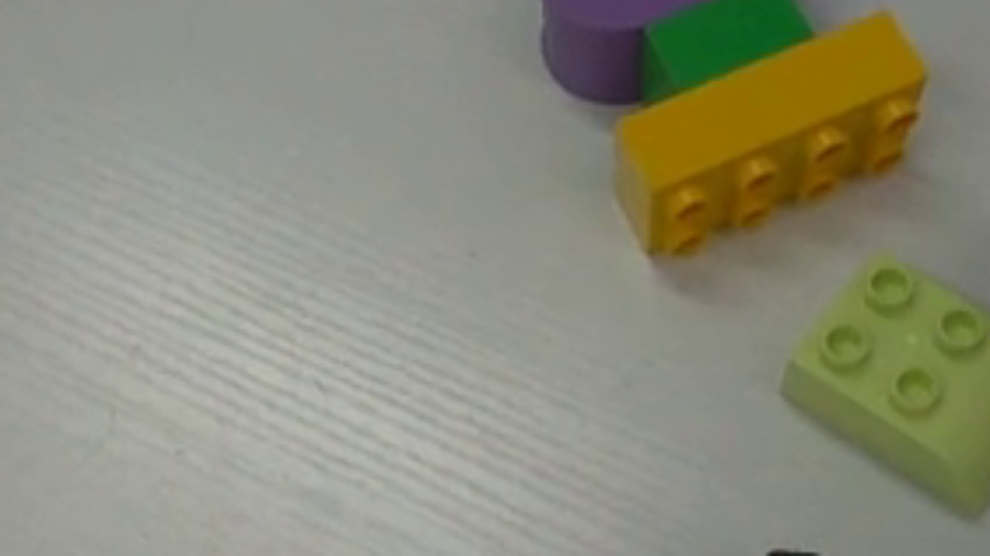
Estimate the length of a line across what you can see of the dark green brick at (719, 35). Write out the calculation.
Real size ≈ 3.5 cm
Endpoints: (643, 68), (794, 4)
Apparent size = √((794 − 643)² + (68 − 4)²) = 164 px
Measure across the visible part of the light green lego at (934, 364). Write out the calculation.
Real size ≈ 3.6 cm
Endpoints: (875, 457), (971, 307)
Apparent size = √((971 − 875)² + (457 − 307)²) = 178 px
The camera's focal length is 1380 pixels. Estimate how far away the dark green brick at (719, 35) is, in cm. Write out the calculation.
Distance = focal length × real size / apparent size = 1380 × 3.5 / 164 = 29.5 cm
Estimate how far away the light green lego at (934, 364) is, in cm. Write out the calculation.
Distance = focal length × real size / apparent size = 1380 × 3.6 / 178 = 27.9 cm
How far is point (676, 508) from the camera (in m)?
0.29
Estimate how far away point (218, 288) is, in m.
0.33
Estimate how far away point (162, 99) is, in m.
0.36
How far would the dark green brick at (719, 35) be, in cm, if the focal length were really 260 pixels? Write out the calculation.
Distance = focal length × real size / apparent size = 260 × 3.5 / 164 = 5.5 cm
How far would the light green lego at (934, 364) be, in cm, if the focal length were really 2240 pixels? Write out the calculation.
Distance = focal length × real size / apparent size = 2240 × 3.6 / 178 = 45.3 cm
